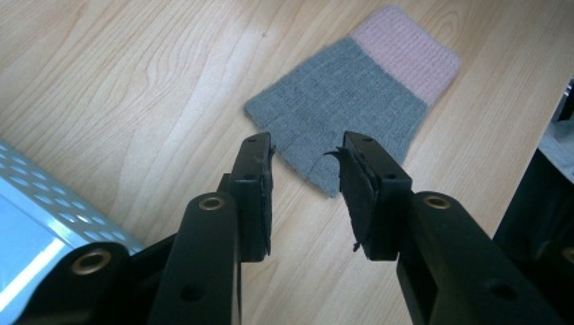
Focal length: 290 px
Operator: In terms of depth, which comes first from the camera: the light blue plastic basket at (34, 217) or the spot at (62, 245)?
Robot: The light blue plastic basket at (34, 217)
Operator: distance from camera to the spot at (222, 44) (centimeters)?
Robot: About 22.8 centimeters
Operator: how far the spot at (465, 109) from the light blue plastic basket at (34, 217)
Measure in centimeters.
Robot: About 28.4 centimeters
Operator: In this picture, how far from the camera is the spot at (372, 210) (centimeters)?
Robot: About 8.0 centimeters
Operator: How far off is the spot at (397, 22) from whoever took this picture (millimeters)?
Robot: About 251 millimeters
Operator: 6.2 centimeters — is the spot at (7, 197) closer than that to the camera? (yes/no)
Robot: No
